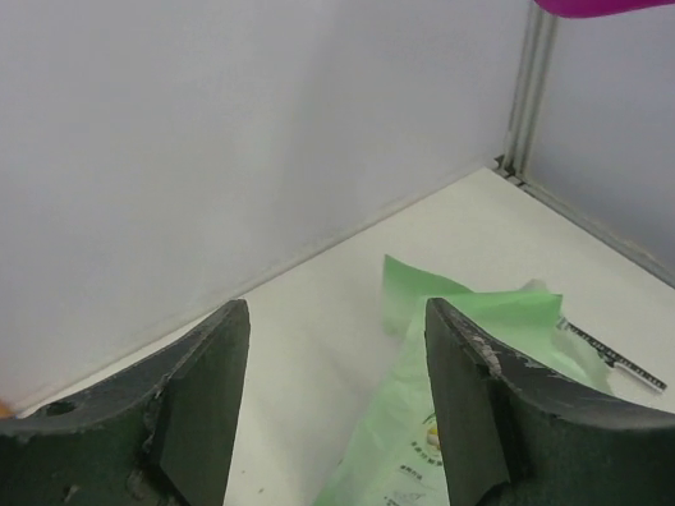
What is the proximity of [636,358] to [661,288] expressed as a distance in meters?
0.133

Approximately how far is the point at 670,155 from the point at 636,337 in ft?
0.840

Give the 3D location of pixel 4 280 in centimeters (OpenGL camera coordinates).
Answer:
(-35.2, -2.9, -52.7)

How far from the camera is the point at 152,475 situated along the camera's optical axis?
74 mm

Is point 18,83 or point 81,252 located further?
point 81,252

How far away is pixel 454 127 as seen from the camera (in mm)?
791

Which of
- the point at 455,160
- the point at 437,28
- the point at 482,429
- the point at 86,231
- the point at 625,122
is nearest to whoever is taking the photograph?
the point at 482,429

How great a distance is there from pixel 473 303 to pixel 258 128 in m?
0.374

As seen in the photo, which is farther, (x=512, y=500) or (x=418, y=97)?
(x=418, y=97)

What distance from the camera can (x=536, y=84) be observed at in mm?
786

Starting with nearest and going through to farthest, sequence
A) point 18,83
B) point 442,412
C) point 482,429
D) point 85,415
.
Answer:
1. point 85,415
2. point 482,429
3. point 442,412
4. point 18,83

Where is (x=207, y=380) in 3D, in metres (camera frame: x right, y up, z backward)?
(-0.027, -0.026, -0.103)

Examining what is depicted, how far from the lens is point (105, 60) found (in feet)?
1.497

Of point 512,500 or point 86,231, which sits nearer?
point 512,500

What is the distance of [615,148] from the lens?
0.735 m

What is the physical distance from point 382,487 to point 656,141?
1.967 feet

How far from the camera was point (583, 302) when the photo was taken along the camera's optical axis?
26.53 inches

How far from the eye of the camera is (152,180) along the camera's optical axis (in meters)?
0.555

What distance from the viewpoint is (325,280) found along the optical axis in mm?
739

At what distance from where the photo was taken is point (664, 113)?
0.650 meters

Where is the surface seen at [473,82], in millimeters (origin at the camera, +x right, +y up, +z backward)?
(208, 261, -754)

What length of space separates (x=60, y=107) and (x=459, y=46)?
0.512 m

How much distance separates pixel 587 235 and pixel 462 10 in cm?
38.1
